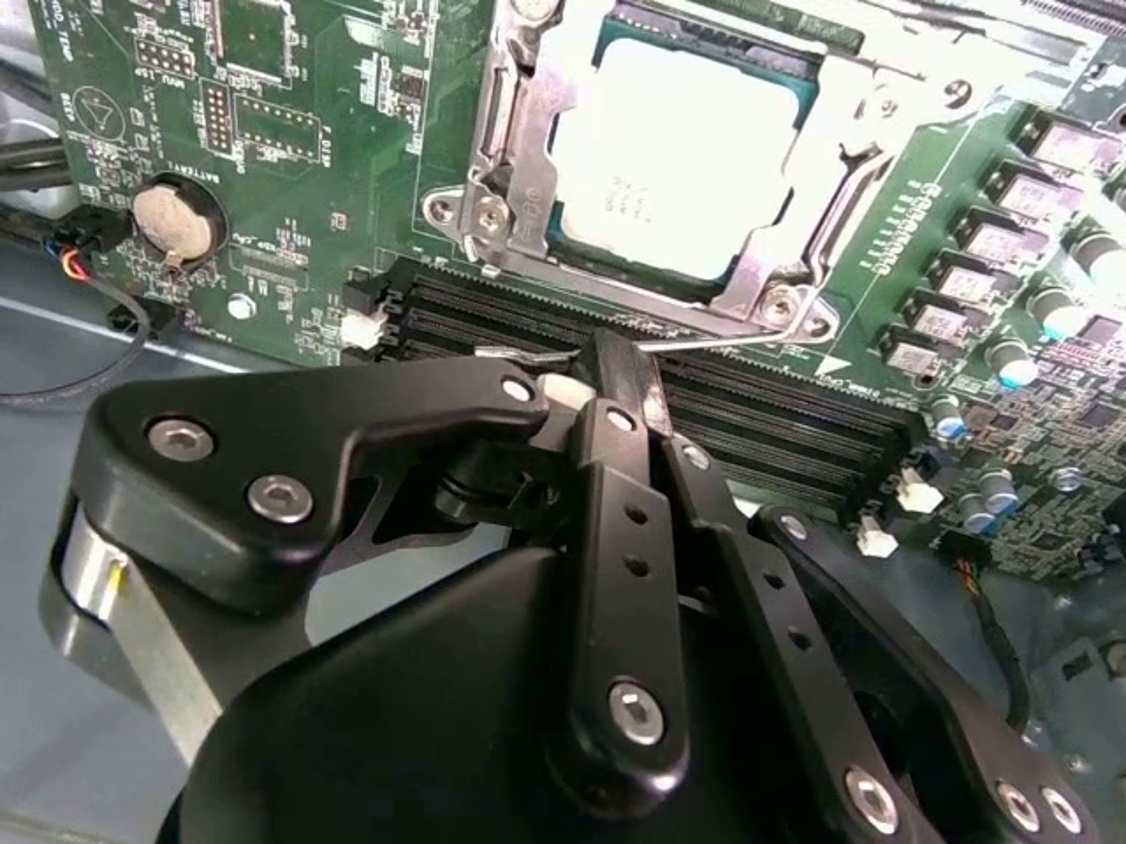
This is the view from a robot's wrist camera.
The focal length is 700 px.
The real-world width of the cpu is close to 0.05 m.
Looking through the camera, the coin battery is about 0.17 m away.
